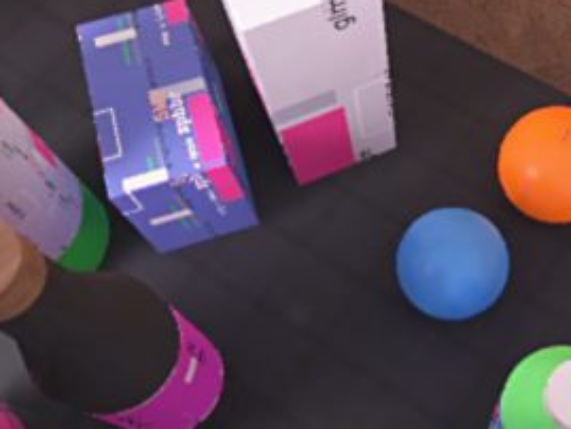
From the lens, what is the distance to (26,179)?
429mm

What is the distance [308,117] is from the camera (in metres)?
0.448

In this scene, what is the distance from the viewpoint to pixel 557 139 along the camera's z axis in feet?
1.386

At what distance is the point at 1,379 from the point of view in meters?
0.498

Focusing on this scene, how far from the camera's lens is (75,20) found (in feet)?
1.983

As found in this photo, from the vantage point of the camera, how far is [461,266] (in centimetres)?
40.5

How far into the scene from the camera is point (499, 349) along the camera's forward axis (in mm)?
445

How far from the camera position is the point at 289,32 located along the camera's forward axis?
37.8 cm
